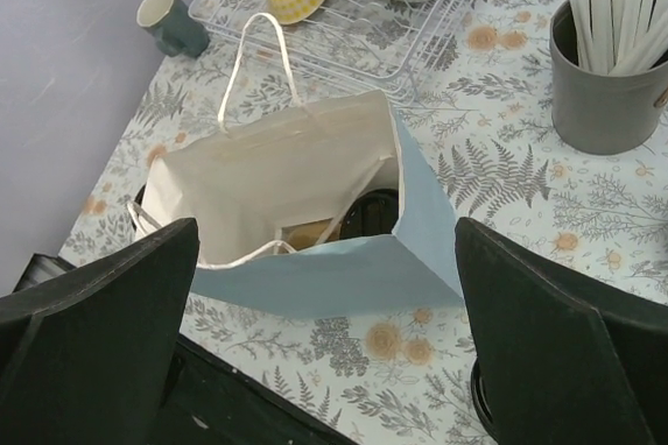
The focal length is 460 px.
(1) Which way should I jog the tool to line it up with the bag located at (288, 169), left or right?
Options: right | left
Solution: left
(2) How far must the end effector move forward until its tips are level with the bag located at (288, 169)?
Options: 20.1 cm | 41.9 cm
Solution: 20.1 cm
